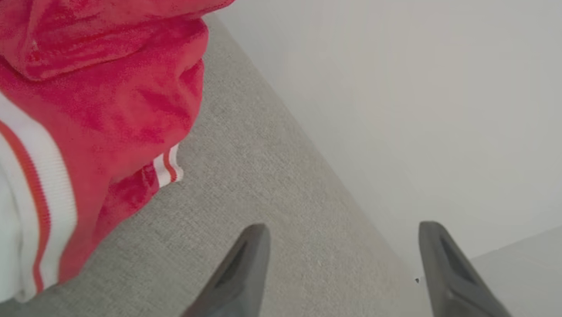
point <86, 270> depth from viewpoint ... 17cm.
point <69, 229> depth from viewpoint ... 14cm.
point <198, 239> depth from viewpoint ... 22cm.
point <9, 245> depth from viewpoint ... 13cm.
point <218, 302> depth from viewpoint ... 8cm.
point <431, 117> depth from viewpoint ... 61cm.
